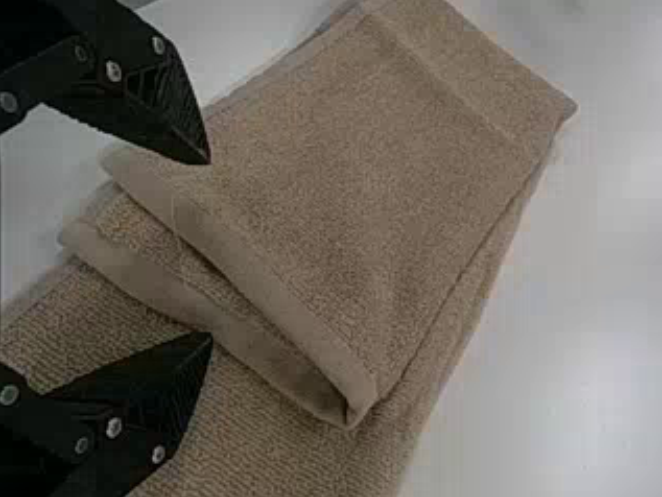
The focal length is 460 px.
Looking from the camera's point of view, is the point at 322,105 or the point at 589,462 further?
the point at 322,105

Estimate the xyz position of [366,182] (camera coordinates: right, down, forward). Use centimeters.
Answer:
(2.1, -3.8, 26.5)

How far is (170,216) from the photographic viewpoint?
0.223 meters

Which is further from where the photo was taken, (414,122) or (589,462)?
(414,122)

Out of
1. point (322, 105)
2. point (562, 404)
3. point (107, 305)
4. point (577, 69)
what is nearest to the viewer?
point (107, 305)

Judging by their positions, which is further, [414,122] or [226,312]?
[414,122]

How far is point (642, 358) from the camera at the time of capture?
0.273 m

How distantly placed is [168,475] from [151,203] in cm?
11.9

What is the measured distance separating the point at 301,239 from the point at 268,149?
0.188 feet

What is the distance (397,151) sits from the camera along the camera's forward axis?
28.4cm

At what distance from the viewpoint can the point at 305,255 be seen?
234mm

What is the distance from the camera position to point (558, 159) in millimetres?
334

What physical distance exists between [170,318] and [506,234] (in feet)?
0.657

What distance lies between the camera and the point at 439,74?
1.083ft

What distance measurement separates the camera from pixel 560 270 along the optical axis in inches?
11.21

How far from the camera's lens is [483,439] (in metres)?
0.220

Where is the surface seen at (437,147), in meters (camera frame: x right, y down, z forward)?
(0.071, -0.067, 0.296)

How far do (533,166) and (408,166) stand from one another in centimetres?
10.6

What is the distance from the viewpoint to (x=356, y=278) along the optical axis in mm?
236

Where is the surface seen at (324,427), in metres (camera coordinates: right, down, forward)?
(-0.002, 0.080, 0.203)

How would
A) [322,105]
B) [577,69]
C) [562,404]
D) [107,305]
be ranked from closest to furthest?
[107,305] → [562,404] → [322,105] → [577,69]

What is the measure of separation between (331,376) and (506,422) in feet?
0.324

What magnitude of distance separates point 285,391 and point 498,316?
0.425 ft
